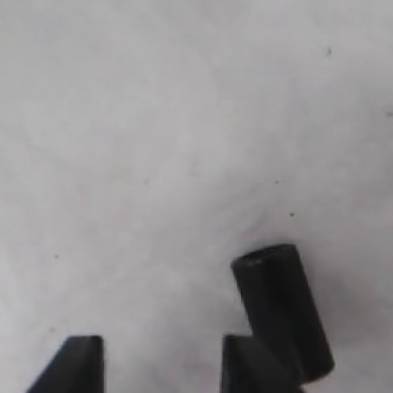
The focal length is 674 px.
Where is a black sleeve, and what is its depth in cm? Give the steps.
Pixel: (282, 314)
Edge pixels: (261, 250), (304, 383)
Apparent span = √((304 − 261)² + (383 − 250)²) = 140 px
Actual span ≈ 3.6 cm
Distance = focal length × actual span ÷ apparent span = 674 × 3.6 ÷ 140 = 17.3 cm
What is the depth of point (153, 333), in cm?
18.9
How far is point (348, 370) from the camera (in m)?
0.188
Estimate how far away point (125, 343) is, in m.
0.189
